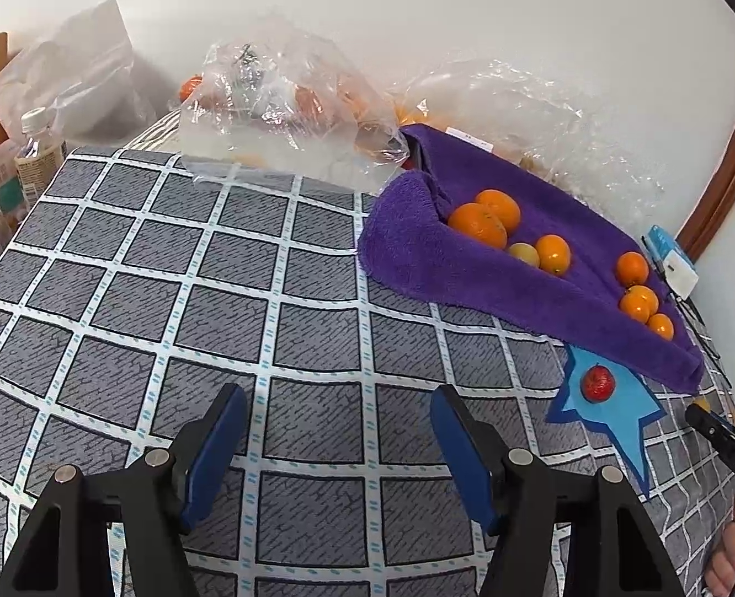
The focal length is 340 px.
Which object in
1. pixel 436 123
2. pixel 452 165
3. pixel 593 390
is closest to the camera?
pixel 593 390

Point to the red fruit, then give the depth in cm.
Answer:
[597, 383], 16.5 cm

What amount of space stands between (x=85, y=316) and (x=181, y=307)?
46mm

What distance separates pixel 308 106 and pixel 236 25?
0.251m

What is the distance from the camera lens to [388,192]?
0.573ft

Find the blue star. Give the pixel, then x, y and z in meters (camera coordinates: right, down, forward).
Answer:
(616, 410), at (0.172, 0.075, 0.176)

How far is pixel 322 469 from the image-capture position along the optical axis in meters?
0.107

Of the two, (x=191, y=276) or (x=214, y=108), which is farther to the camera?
(x=214, y=108)

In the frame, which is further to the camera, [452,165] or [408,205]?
[452,165]

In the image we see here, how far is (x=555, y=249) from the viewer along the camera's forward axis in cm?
22.9

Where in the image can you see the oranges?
(478,224)

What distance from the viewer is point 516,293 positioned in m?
0.180

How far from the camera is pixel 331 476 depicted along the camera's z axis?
0.107 m

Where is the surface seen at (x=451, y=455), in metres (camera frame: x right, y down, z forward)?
(0.026, 0.046, 0.092)

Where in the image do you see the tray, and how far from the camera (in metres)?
(411,249), 0.169 metres

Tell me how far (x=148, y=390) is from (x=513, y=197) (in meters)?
0.358

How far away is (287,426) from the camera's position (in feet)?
0.377

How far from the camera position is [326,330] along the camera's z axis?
15.0 centimetres

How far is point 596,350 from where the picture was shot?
0.658 feet

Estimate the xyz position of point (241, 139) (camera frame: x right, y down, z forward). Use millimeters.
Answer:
(-89, -116, 215)

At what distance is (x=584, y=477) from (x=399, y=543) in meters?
0.065
